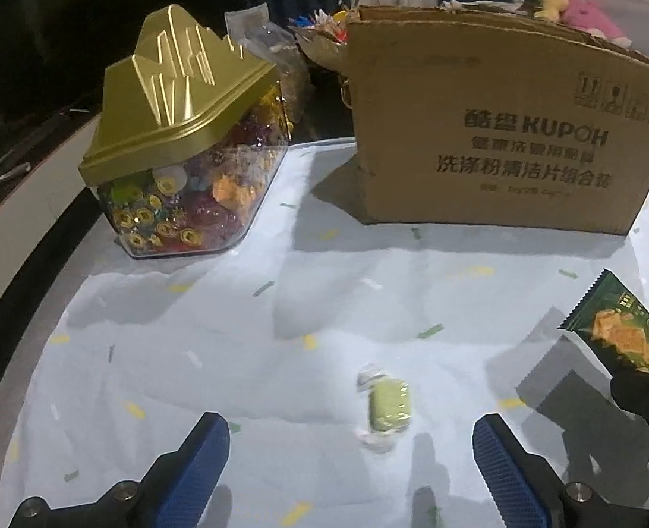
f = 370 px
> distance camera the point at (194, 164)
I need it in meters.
It's roughly 0.232 meters from the lens.
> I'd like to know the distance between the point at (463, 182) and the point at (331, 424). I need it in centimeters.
The distance is about 17.7 centimeters.
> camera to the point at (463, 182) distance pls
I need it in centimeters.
That's 23.4 centimeters.
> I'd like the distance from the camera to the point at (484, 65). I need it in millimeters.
Close to 173 millimeters.
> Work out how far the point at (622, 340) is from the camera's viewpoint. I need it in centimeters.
11.7 centimeters from the camera.
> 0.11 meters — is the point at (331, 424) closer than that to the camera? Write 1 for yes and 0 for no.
0
